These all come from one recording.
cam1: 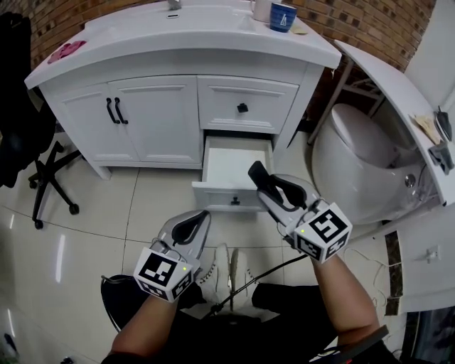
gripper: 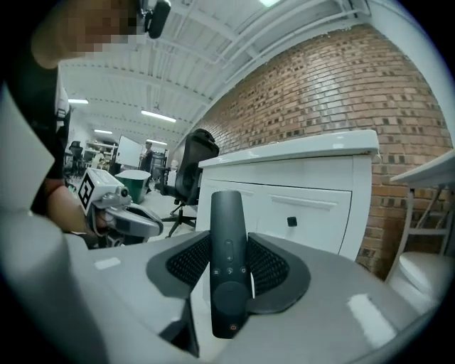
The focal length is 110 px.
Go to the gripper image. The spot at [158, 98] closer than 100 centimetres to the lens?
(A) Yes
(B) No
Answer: B
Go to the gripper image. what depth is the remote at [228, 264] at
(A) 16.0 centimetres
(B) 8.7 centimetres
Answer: B
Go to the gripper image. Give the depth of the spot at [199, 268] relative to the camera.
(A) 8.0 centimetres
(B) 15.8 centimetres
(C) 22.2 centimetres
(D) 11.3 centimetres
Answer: A
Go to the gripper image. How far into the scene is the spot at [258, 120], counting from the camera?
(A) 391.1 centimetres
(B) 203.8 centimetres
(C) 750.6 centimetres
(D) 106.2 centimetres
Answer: D
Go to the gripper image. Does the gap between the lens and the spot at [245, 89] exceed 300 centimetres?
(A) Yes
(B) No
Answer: B
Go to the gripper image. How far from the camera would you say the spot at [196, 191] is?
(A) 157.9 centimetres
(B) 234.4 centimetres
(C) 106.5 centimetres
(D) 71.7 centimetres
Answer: C
